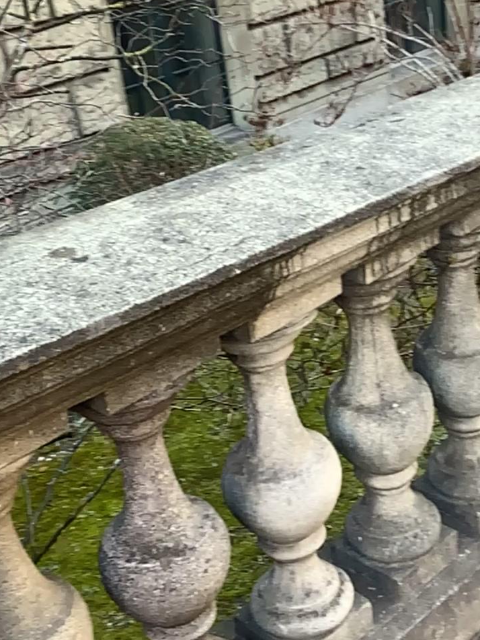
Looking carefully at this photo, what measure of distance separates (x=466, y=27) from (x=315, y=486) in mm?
1693

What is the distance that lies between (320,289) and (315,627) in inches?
25.2

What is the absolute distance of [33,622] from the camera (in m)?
1.47

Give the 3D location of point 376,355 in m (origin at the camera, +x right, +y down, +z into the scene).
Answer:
(0.25, 0.06, 1.94)

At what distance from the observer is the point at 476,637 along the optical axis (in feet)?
7.10

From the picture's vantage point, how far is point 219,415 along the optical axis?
284cm

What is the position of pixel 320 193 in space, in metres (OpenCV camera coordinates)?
(0.12, -0.18, 1.54)

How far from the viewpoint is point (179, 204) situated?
5.11 feet

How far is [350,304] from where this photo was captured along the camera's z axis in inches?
74.2

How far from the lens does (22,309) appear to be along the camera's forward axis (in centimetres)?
127

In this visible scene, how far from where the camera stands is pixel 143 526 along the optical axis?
63.7 inches

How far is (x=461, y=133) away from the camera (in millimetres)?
1762

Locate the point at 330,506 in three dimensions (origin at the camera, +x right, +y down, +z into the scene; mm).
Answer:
(173, 354, 2043)

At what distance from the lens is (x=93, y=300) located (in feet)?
4.23
